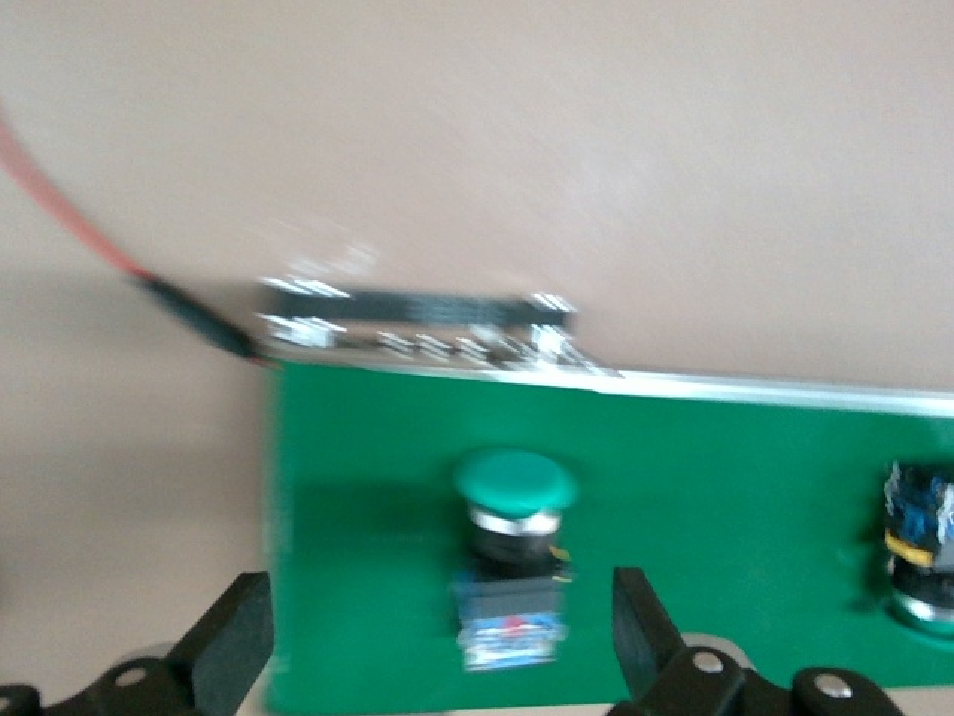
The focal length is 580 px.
end effector lateral offset to the green-capped button = right: 0.9 inches
Own-frame vertical fingertip shift toward the green-capped button = up
